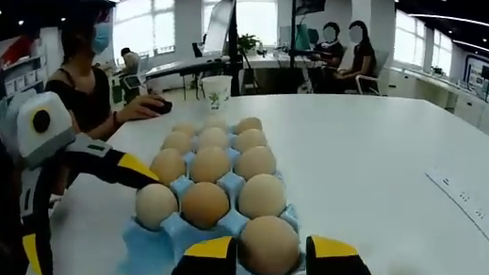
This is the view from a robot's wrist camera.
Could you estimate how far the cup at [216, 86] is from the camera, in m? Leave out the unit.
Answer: 0.413
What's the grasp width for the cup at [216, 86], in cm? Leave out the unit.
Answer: 5.8
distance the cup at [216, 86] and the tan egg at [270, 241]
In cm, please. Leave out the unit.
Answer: 37.6
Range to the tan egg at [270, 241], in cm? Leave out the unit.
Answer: 11.1
